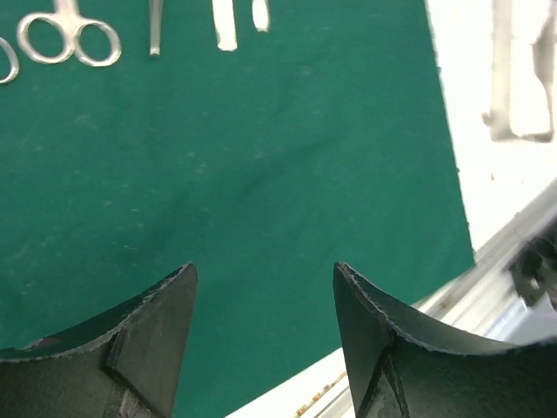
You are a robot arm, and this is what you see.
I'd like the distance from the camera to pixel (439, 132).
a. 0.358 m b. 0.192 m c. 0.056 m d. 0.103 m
a. 0.358 m
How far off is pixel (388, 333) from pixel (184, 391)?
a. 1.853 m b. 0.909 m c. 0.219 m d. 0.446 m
c. 0.219 m
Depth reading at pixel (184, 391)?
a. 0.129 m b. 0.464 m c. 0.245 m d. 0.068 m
c. 0.245 m
